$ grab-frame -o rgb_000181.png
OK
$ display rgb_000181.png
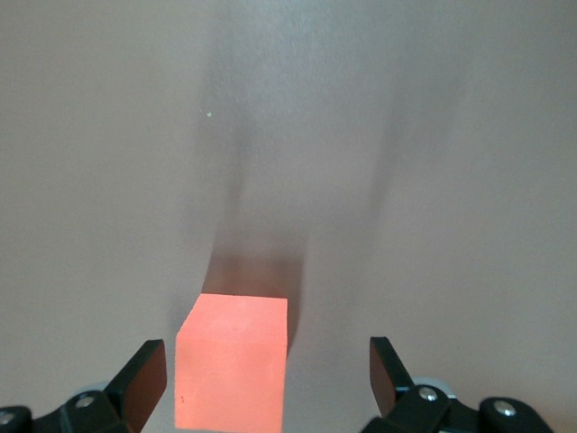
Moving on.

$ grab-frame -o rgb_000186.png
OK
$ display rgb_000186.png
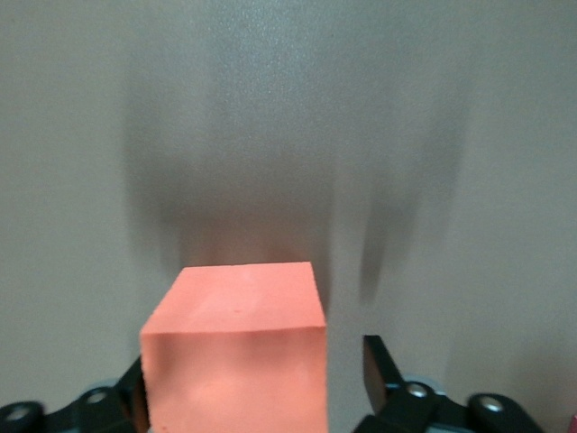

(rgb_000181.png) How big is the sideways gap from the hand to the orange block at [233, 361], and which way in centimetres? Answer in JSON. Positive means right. {"right_cm": -1.9}
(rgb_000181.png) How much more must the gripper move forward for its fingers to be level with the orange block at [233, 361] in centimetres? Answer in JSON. {"value_cm": 2.1}
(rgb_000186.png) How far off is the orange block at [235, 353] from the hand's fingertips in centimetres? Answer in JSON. {"value_cm": 5.7}
